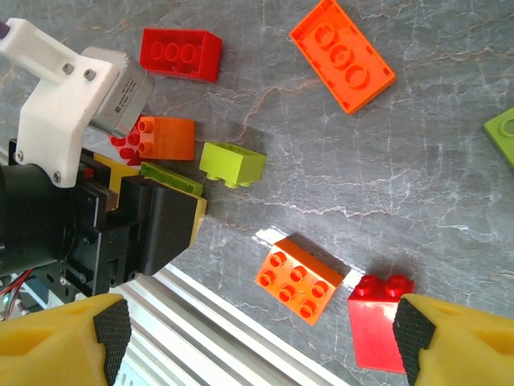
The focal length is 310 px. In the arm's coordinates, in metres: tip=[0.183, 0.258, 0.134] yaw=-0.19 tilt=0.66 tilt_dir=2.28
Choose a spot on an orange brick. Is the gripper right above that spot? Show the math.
Orange brick: pixel (291, 273)
Spot straight below the gripper: (360, 236)
Gap right in the image ≈ -0.036 m
Gap up in the image ≈ -0.023 m
Image right, in the arm's axes = (cos(yaw), sin(yaw)) = (cos(-0.19), sin(-0.19)) = (0.982, -0.189)
Image up, in the arm's axes = (-sin(yaw), cos(yaw)) = (0.189, 0.982)
Move = gap right * image right + gap up * image up = -0.036 * (0.982, -0.189) + (-0.023) * (0.189, 0.982) = (-0.040, -0.016) m
Goal = tip + move = (0.183, 0.258) + (-0.040, -0.016) = (0.143, 0.242) m
Distance to move = sqrt((-0.040)^2 + (-0.016)^2) = 0.043 m
Lined up (within 0.02 m)? 0.043 >= 0.02, so no
